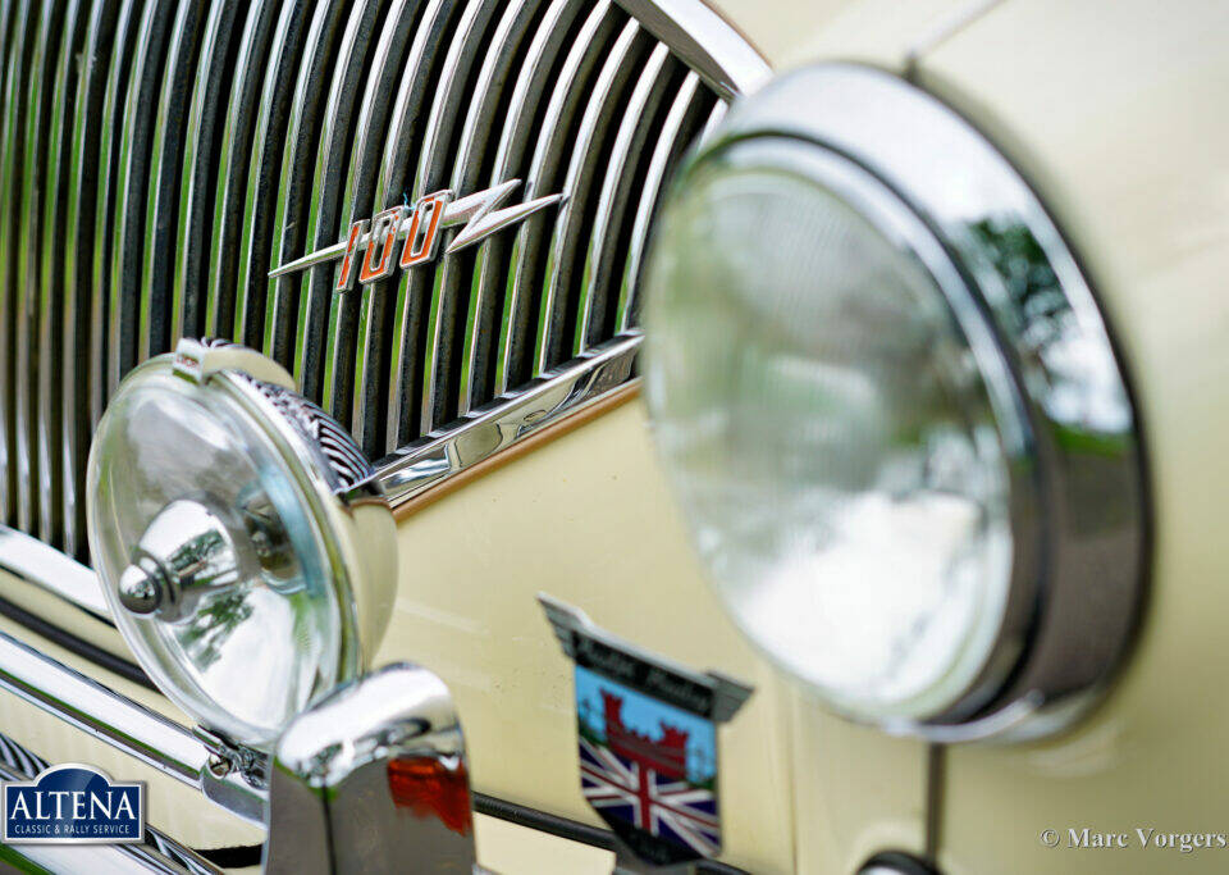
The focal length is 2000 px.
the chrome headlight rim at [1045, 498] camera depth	52.7 centimetres
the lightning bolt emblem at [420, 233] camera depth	83.8 centimetres
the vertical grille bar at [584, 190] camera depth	79.8 centimetres
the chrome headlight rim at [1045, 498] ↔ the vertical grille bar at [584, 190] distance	32.0 centimetres
